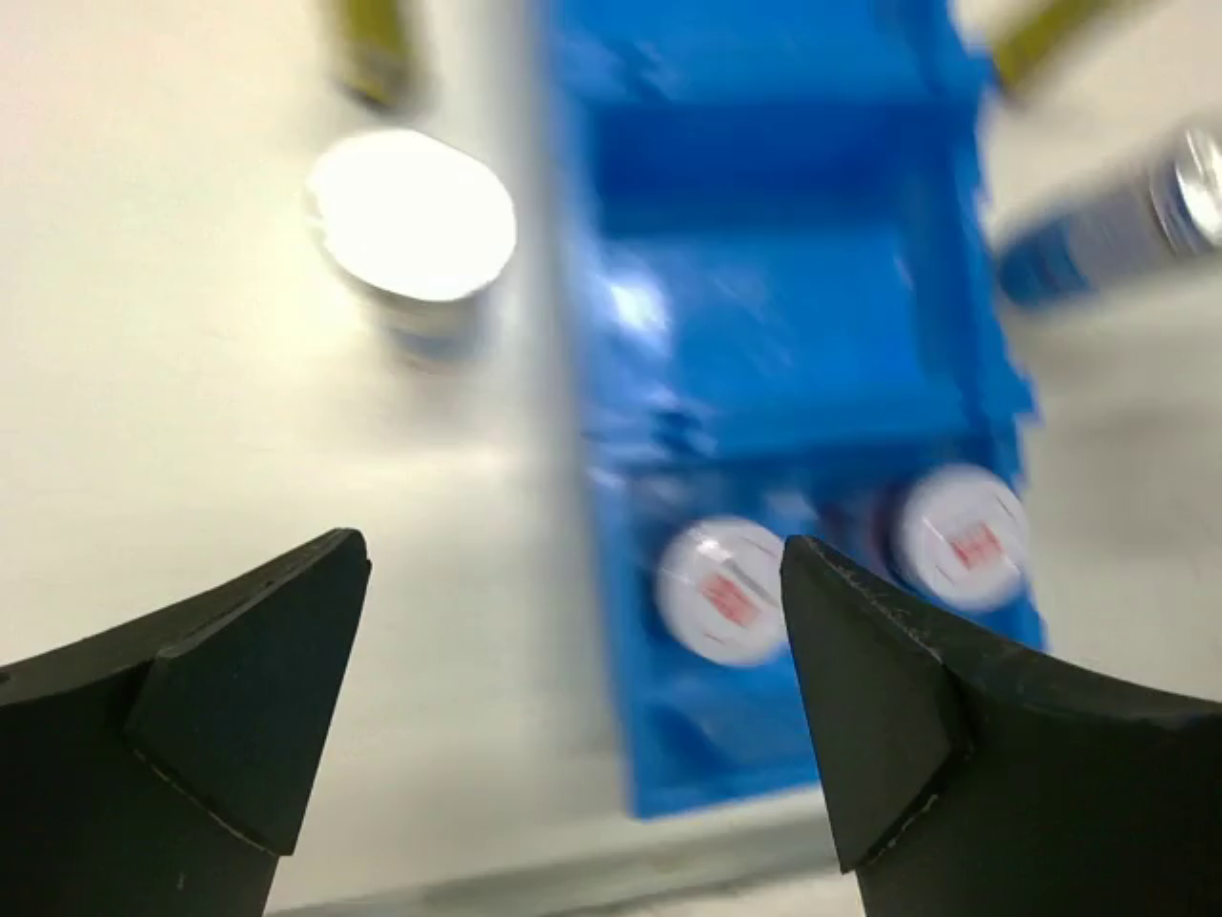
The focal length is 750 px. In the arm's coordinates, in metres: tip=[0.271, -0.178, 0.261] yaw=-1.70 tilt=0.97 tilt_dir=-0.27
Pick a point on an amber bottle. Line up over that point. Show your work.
Amber bottle: at (375, 48)
Going straight down, the gripper lands at: (491, 528)
Offset right in the image ≈ -0.062 m
Offset up in the image ≈ 0.226 m
Image right, in the arm's axes = (cos(yaw), sin(yaw)) = (cos(-1.70), sin(-1.70)) = (-0.129, -0.992)
Image up, in the arm's axes = (-sin(yaw), cos(yaw)) = (0.992, -0.129)
Move = offset right × image right + offset up × image up = -0.062 × (-0.129, -0.992) + 0.226 × (0.992, -0.129) = (0.232, 0.032) m
Target = tip + move = (0.271, -0.178) + (0.232, 0.032) = (0.503, -0.146) m
Distance to move = √(0.232² + 0.032²) = 0.234 m
Lined up before moving (within 0.02 m)? 0.234 ≥ 0.02, so no
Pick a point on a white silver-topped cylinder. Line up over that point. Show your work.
White silver-topped cylinder: at (409, 214)
Going straight down, the gripper lands at: (491, 528)
Offset right in the image ≈ -0.038 m
Offset up in the image ≈ 0.106 m
Image right, in the arm's axes = (cos(yaw), sin(yaw)) = (cos(-1.70), sin(-1.70)) = (-0.129, -0.992)
Image up, in the arm's axes = (-sin(yaw), cos(yaw)) = (0.992, -0.129)
Move = offset right × image right + offset up × image up = -0.038 × (-0.129, -0.992) + 0.106 × (0.992, -0.129) = (0.110, 0.024) m
Target = tip + move = (0.271, -0.178) + (0.110, 0.024) = (0.381, -0.154) m
Distance to move = √(0.110² + 0.024²) = 0.113 m
Lined up before moving (within 0.02 m)? 0.113 ≥ 0.02, so no
